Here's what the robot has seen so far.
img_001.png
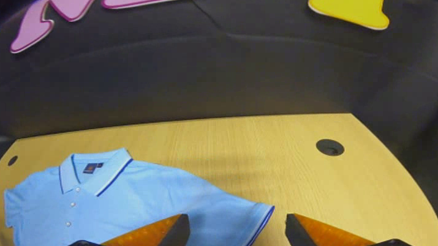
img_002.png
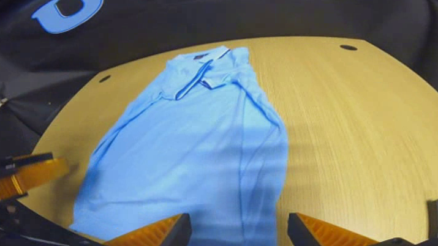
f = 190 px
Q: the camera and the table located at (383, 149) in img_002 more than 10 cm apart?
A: Yes.
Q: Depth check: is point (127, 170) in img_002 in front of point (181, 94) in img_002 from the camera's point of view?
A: Yes.
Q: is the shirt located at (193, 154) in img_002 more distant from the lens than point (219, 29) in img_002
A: No.
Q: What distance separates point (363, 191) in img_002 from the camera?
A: The camera is 15.7 cm from point (363, 191) in img_002.
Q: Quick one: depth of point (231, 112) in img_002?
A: About 30.5 cm from the camera.
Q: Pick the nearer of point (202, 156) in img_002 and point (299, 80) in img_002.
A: Point (202, 156) in img_002.
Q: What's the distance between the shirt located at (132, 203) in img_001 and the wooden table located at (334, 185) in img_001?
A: Approximately 29.7 cm.
